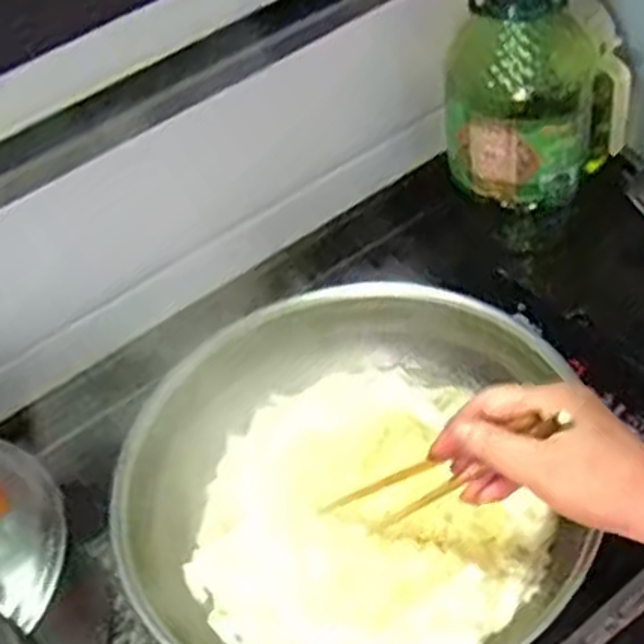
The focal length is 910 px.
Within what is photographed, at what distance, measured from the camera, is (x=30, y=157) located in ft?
2.99

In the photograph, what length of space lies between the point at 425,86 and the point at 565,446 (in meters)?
0.62

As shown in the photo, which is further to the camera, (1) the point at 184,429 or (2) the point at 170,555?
(1) the point at 184,429

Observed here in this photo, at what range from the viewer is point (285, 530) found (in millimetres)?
645

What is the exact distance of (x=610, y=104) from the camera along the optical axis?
91.4cm

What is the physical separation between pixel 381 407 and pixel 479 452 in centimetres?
23.1

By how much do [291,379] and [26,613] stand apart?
0.26 meters

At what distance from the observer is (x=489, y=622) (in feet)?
1.88

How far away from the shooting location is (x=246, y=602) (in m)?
0.62

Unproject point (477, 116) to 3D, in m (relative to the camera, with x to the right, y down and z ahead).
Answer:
(0.144, -0.187, 0.854)

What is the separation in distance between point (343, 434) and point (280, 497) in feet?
0.24

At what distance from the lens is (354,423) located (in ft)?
2.32

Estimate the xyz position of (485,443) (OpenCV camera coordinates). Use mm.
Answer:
(88, 65, 482)

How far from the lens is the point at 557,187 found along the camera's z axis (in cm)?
88.9

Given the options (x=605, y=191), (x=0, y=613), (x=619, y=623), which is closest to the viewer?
(x=0, y=613)

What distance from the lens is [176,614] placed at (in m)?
0.58

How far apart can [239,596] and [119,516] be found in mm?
100

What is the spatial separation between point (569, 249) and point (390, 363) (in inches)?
13.75

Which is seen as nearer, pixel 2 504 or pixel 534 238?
pixel 2 504

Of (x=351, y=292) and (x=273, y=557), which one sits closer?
(x=273, y=557)

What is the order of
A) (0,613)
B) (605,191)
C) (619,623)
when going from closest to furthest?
(0,613) → (619,623) → (605,191)

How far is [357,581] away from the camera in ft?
1.99

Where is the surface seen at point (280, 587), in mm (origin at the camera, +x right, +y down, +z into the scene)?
(-29, 183, 618)
